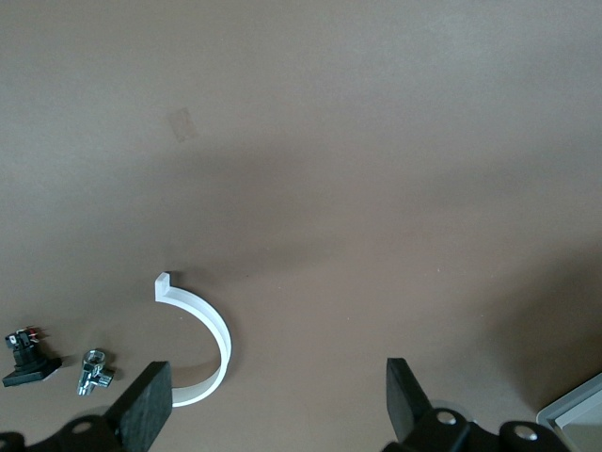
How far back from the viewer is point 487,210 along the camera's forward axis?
0.384m

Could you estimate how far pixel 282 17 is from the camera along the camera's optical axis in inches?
12.84

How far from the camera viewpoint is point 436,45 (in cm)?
33.3

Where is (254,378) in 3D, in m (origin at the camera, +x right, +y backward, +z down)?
(-0.063, -0.462, 0.188)

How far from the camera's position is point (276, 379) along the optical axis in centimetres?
46.2

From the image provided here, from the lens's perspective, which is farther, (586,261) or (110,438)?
(586,261)

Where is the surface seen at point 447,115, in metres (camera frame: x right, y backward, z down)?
(0.139, -0.353, -0.112)

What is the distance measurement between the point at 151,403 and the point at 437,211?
0.332 meters

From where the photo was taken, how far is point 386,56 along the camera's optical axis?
336 mm

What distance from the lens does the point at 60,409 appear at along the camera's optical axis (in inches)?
19.01

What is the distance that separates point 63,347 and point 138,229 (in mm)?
196

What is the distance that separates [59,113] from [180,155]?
123 millimetres

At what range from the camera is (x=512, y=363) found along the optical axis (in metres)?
0.450

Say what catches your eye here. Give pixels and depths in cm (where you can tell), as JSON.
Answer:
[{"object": "metal fitting", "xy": [95, 370], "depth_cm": 44.5}, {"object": "white C-shaped ring", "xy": [202, 330]}]

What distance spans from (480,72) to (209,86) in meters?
0.256

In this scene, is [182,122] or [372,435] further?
[372,435]

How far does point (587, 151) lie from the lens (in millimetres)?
362

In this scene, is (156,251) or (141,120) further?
(156,251)
